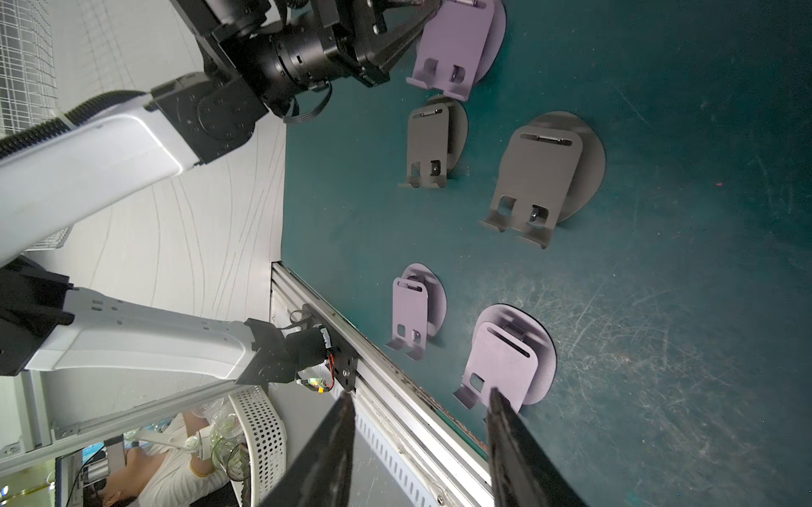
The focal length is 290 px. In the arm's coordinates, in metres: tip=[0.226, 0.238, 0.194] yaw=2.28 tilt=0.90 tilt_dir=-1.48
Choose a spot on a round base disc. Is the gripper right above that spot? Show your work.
Round base disc: at (500, 314)
Spot straight below the gripper: (594, 318)
Gap right in the image ≈ -0.080 m
Gap up in the image ≈ -0.008 m
Image right, in the arm's axes = (cos(yaw), sin(yaw)) = (cos(2.28), sin(2.28)) = (-0.651, 0.759)
Image up, in the arm's axes = (-sin(yaw), cos(yaw)) = (-0.759, -0.651)
Move = gap right × image right + gap up × image up = -0.080 × (-0.651, 0.759) + (-0.008) × (-0.759, -0.651) = (0.058, -0.056) m
New position = tip + move = (0.226, 0.238) + (0.058, -0.056) = (0.284, 0.182) m
Distance to move = √(0.058² + (-0.056)²) = 0.081 m
Lined up (within 0.02 m)? 0.081 ≥ 0.02, so no
